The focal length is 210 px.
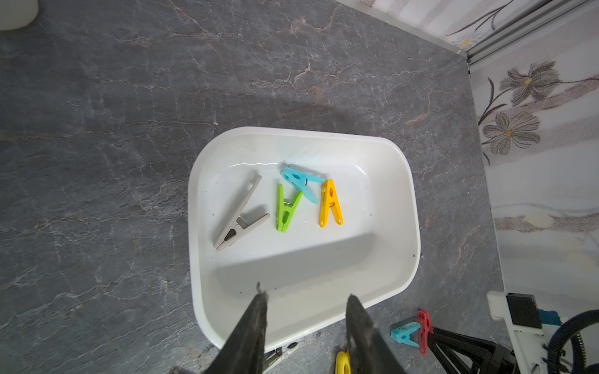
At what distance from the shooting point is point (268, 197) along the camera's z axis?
231 millimetres

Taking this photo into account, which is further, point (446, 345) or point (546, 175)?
point (546, 175)

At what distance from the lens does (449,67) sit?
469mm

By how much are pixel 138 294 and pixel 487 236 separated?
0.620 meters

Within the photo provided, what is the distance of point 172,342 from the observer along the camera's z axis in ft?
0.592

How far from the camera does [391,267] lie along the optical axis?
0.253 metres

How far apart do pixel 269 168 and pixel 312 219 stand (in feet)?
0.253

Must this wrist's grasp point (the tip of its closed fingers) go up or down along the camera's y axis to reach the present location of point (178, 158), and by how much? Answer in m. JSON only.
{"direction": "up", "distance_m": 0.074}

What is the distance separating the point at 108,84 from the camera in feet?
0.587

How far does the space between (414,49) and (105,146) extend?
503 mm

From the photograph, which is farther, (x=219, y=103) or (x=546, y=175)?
(x=546, y=175)

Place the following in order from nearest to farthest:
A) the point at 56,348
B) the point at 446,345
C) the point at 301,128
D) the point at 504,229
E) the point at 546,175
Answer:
the point at 56,348, the point at 301,128, the point at 446,345, the point at 546,175, the point at 504,229

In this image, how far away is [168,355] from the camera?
0.584 feet

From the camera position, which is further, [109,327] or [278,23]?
[278,23]

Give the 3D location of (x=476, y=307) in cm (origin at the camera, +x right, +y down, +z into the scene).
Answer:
(34.4, 22.9, 41.6)

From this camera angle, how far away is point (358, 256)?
28.1 centimetres

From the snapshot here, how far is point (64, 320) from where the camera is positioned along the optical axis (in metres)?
0.152

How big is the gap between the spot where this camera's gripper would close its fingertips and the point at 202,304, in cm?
8.5

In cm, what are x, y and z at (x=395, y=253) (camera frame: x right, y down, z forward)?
(11.3, 8.0, 25.9)

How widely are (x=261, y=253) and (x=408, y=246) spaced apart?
173 millimetres

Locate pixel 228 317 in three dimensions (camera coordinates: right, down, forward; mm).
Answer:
(-67, 109, 184)

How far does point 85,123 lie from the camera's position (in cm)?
16.9

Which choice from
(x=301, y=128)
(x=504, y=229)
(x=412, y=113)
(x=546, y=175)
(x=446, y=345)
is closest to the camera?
(x=301, y=128)

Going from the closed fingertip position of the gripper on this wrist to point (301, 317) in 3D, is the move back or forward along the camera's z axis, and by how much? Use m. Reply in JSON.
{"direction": "forward", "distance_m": 0.092}

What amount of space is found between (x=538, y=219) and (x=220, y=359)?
0.717 m

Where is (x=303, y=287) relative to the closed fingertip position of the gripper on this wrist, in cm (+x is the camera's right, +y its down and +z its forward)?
(0.0, 5.7, 13.9)

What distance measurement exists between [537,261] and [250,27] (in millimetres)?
751
